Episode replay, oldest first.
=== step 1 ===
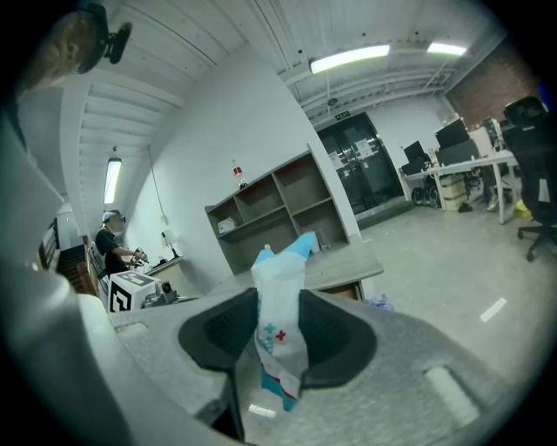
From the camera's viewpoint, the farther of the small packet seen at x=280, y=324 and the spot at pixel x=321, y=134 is the spot at pixel x=321, y=134.
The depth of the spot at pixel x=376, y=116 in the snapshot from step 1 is 7.6 ft.
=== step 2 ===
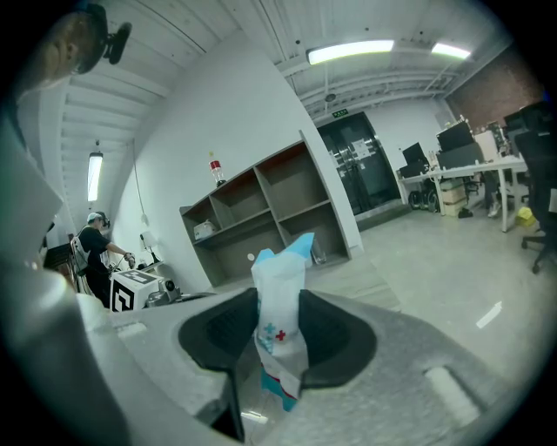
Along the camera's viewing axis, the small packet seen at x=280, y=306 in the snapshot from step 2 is 0.3 ft out.
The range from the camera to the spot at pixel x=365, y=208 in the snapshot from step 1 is 9.7 ft.
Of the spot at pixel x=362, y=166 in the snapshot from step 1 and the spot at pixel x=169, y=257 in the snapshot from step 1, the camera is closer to the spot at pixel x=169, y=257 in the snapshot from step 1.
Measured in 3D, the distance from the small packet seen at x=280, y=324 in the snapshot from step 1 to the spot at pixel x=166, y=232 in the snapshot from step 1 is 5.7 ft.
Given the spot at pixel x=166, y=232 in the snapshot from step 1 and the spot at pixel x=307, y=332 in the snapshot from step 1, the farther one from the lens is the spot at pixel x=166, y=232 in the snapshot from step 1.
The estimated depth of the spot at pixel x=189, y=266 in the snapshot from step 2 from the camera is 3.3 ft.
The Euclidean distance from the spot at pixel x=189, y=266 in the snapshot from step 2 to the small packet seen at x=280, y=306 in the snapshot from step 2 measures 4.1 ft.
